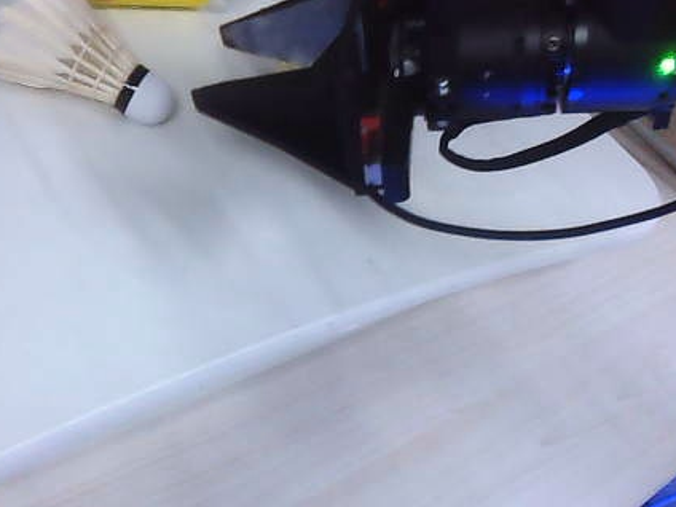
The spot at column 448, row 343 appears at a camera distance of 44.0 centimetres.
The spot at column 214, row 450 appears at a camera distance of 34.9 centimetres.
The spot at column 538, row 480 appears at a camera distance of 39.6 centimetres.
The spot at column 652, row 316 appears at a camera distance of 51.4 centimetres.
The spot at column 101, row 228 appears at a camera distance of 34.1 centimetres.
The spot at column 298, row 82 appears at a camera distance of 31.1 centimetres.
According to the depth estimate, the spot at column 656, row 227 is 58.6 centimetres from the camera.
